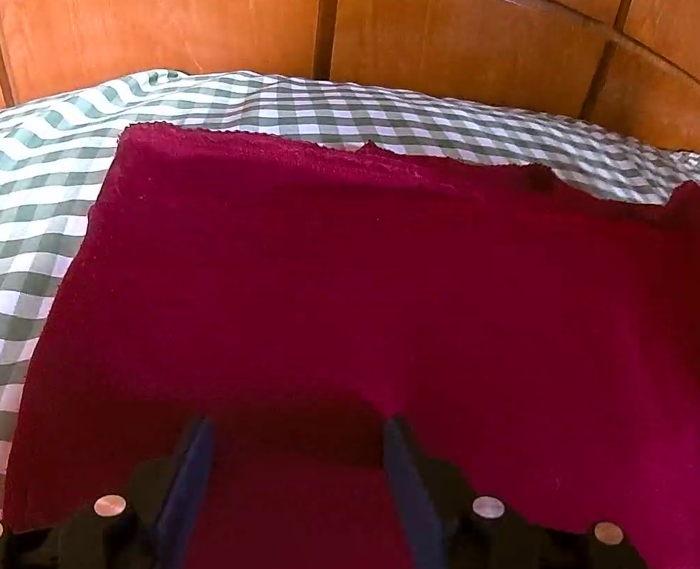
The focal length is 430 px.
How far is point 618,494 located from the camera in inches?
4.60

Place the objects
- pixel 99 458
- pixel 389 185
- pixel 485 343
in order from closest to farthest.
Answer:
pixel 99 458 < pixel 485 343 < pixel 389 185

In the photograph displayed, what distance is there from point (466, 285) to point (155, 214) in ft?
0.443

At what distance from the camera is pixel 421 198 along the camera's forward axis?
0.667 ft

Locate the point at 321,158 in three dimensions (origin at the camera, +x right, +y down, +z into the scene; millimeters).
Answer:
(-13, -64, 210)

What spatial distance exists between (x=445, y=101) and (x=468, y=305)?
326 mm

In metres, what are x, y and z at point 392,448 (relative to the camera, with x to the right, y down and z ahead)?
(0.012, 0.043, 0.107)

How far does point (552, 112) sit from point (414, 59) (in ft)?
0.728

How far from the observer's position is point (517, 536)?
6.4 cm

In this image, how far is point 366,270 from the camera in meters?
0.166

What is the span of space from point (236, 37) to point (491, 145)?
0.296 metres

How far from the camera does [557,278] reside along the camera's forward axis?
0.597 feet

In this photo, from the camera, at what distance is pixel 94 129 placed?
27.8 centimetres

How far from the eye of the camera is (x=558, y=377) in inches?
5.79

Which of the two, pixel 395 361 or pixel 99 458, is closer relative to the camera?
pixel 99 458

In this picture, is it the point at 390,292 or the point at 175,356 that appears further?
the point at 390,292

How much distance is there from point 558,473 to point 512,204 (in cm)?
14.0

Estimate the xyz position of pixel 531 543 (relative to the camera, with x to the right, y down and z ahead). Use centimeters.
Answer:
(3.5, 4.5, 6.2)

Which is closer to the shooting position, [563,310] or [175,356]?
[175,356]

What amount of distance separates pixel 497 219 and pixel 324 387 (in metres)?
0.127

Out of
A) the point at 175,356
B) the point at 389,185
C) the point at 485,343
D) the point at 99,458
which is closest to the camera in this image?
the point at 99,458

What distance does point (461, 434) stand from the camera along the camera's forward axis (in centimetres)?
12.6

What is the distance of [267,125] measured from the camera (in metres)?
0.298
